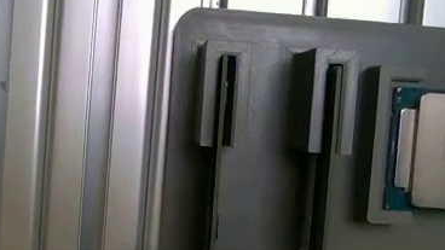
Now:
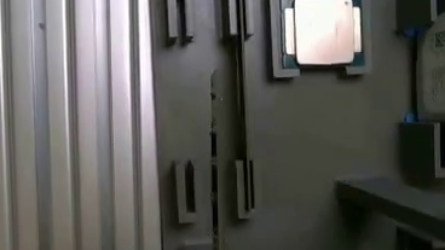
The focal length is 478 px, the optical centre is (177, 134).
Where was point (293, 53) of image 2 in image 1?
[405, 186]
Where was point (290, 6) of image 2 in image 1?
[412, 106]
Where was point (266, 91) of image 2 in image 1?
[349, 233]
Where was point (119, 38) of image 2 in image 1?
[122, 117]
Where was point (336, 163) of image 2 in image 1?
out of view
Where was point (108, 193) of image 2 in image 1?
out of view
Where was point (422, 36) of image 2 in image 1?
out of view
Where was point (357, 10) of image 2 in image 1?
out of view
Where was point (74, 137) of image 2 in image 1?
out of view
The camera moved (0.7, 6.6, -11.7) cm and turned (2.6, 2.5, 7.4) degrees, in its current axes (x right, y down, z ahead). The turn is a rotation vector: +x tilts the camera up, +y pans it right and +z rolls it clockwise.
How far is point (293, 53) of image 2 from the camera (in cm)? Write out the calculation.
Match in image 1: (405, 186)
Lens distortion: small
Corrected for the turn = (405, 186) rotated by (-2.6, -2.5, -7.4) degrees = (387, 179)
Parallax in y = 179 − 53 = 126 px
Pixels from centre = 179 − 134 = 45 px
Depth = (focal length × move down − pixels from centre × move ahead) ÷ parallax = (478 × 6.6 − 45 × (-11.7)) ÷ 126 = (3154.8 − (-526.5)) ÷ 126 = 3681.3 ÷ 126 = 29.2 cm
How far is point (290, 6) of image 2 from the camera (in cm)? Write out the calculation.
Match in image 1: (412, 106)
Lens distortion: small
Corrected for the turn = (412, 106) rotated by (-2.6, -2.5, -7.4) degrees = (382, 100)
Parallax in y = 100 − 6 = 94 px
Pixels from centre = 100 − 134 = -34 px
Depth = (focal length × move down − pixels from centre × move ahead) ÷ parallax = (478 × 6.6 − (-34) × (-11.7)) ÷ 94 = (3154.8 − 397.8) ÷ 94 = 2757 ÷ 94 = 29.3 cm
